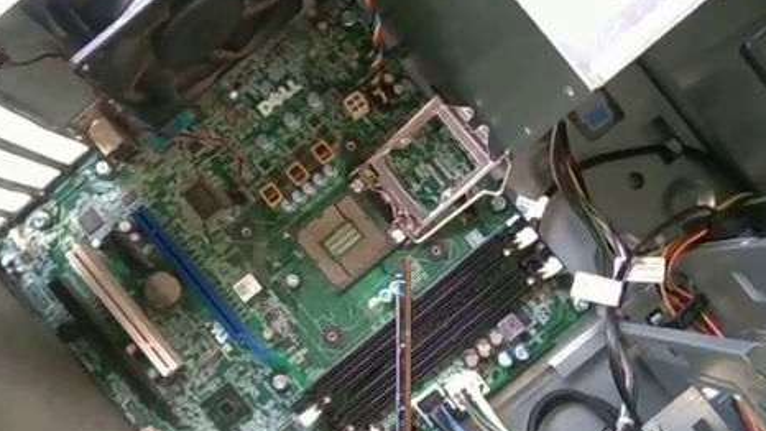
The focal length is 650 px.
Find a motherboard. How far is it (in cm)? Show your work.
Pixel: (214, 270)
Endpoints: (120, 409), (479, 134)
Apparent size = sqrt((479 - 120)^2 + (409 - 134)^2) = 452 px
Physical size: about 24.7 cm
Depth = focal length * physical size / apparent size = 650 * 24.7 / 452 = 35.5 cm
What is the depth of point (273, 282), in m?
0.36
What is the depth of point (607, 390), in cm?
37.3
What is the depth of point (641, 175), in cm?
36.8
